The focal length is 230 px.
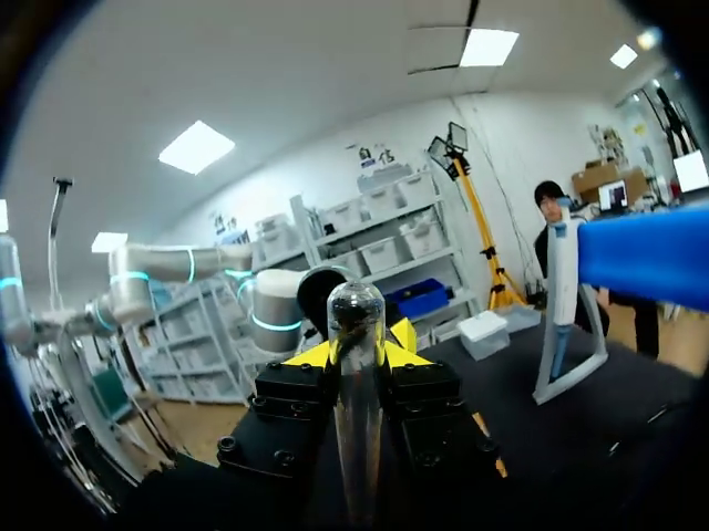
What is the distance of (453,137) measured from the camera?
1453mm

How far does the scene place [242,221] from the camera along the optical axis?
8.390 feet

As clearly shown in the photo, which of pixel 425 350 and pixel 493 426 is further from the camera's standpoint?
pixel 425 350

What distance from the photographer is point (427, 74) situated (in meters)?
1.765

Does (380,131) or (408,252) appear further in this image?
(380,131)

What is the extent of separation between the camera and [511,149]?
2124 mm

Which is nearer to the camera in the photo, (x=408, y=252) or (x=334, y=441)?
(x=334, y=441)

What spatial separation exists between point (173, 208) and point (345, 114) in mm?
2625

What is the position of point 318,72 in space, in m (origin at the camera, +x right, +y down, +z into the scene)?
(-0.338, -1.552, 1.470)

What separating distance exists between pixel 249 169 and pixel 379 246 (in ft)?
6.479

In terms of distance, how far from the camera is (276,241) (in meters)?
2.022

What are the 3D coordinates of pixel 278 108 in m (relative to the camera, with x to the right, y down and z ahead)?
(-0.748, -1.392, 1.758)

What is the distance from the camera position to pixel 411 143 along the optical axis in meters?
2.291

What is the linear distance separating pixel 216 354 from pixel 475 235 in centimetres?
339.8

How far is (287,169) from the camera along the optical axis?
248.2 centimetres

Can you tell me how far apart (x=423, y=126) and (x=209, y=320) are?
316.8cm

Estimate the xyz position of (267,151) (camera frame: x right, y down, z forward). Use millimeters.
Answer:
(-1056, -1242, 2349)

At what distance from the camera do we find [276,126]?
2006mm

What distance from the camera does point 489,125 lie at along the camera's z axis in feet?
7.083

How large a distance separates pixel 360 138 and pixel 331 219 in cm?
110.3

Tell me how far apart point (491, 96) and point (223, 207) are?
3807mm

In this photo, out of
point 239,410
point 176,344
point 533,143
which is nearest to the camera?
point 239,410

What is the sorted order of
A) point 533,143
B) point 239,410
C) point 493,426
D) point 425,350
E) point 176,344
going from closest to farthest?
point 493,426 < point 425,350 < point 239,410 < point 533,143 < point 176,344
